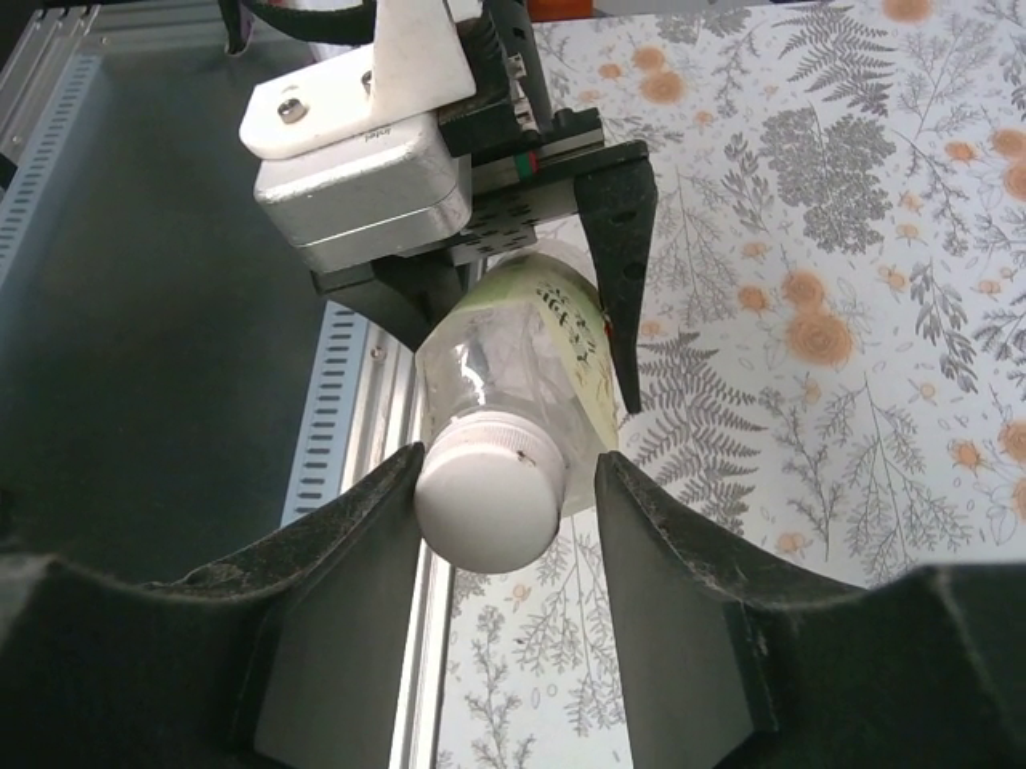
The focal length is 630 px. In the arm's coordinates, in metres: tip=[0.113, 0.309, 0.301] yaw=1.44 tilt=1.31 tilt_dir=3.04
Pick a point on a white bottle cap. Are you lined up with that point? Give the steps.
White bottle cap: at (489, 505)
Where the gripper would land if it went straight down: (508, 463)
Gap right in the image ≈ -0.001 m
Gap up in the image ≈ -0.016 m
Image right, in the arm's axes = (cos(yaw), sin(yaw)) = (cos(1.44), sin(1.44)) = (0.130, 0.991)
Image up, in the arm's axes = (-sin(yaw), cos(yaw)) = (-0.991, 0.130)
Move = gap right × image right + gap up × image up = -0.001 × (0.130, 0.991) + (-0.016) × (-0.991, 0.130) = (0.016, -0.003) m
New position = tip + move = (0.113, 0.309) + (0.016, -0.003) = (0.129, 0.306) m
Length of the move = √(0.016² + (-0.003)²) = 0.016 m
Lined up (within 0.02 m)? 0.016 < 0.02, so yes
